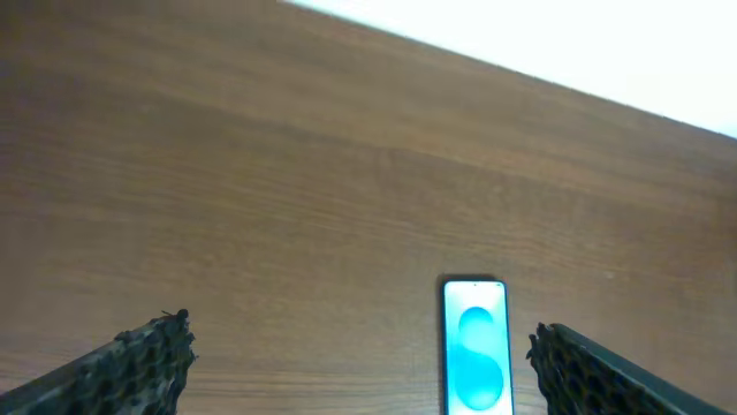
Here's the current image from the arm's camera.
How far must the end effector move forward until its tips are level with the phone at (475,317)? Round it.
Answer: 0.24 m
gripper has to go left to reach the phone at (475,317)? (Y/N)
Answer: N
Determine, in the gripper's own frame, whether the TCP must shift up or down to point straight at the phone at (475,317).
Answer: down
